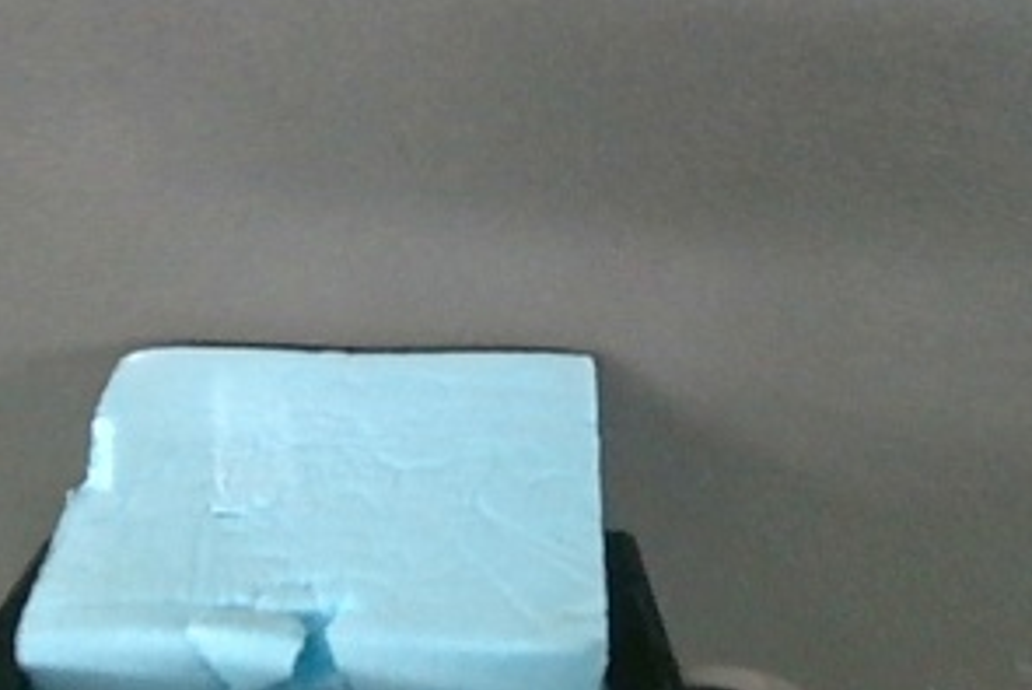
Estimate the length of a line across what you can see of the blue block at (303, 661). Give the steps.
True size ≈ 5.3 cm
Endpoints: (22, 661), (603, 661)
Size in pixels = 603 − 22 = 581 px
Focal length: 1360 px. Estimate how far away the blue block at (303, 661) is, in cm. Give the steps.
Depth = focal length × true size ÷ size in pixels = 1360 × 5.3 ÷ 581 = 12.4 cm
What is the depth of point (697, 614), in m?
0.190
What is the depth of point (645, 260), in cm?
17.5
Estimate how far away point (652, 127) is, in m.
0.169
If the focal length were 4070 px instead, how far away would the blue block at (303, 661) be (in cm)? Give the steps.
Depth = focal length × true size ÷ size in pixels = 4070 × 5.3 ÷ 581 = 37.1 cm
